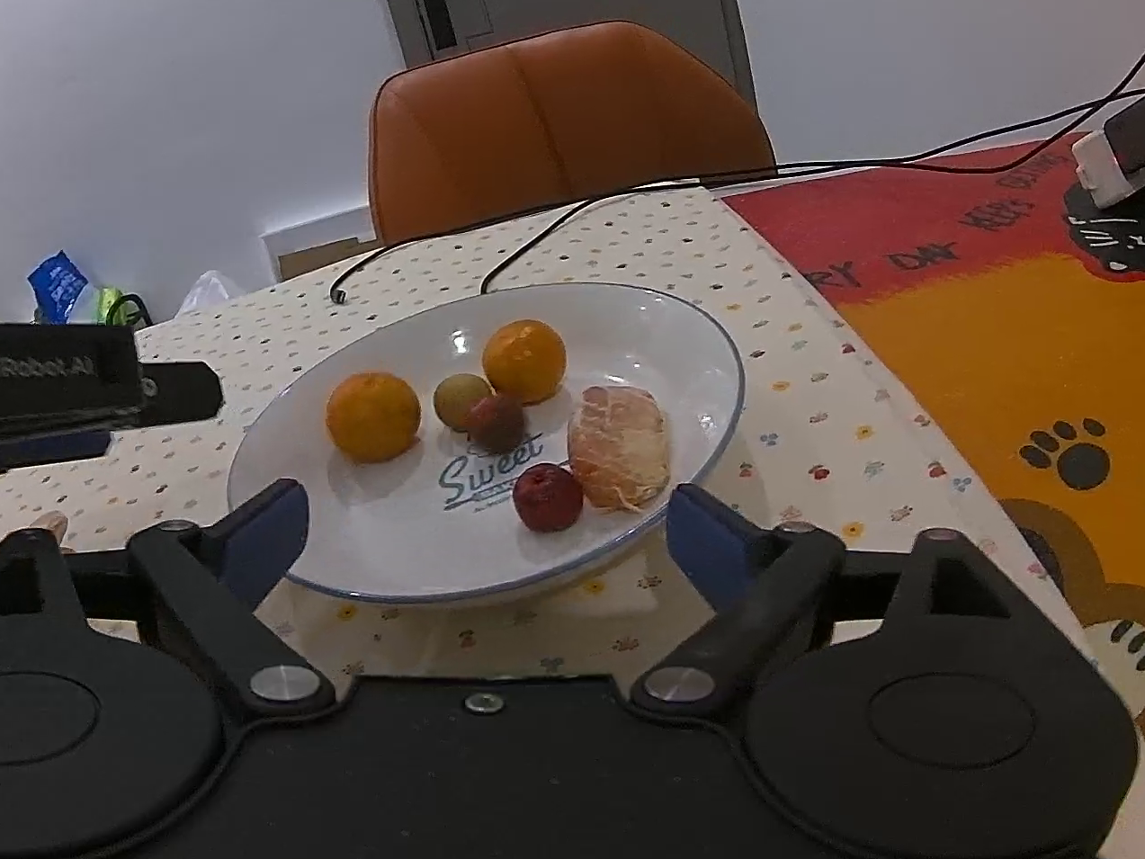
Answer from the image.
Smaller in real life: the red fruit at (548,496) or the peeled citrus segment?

The red fruit.

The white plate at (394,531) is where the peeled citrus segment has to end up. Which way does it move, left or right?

Left.

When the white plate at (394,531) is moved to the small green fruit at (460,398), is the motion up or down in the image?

Up.

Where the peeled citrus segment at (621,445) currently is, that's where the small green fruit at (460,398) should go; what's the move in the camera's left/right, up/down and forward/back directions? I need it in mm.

Right by 59 millimetres; down by 12 millimetres; back by 54 millimetres.

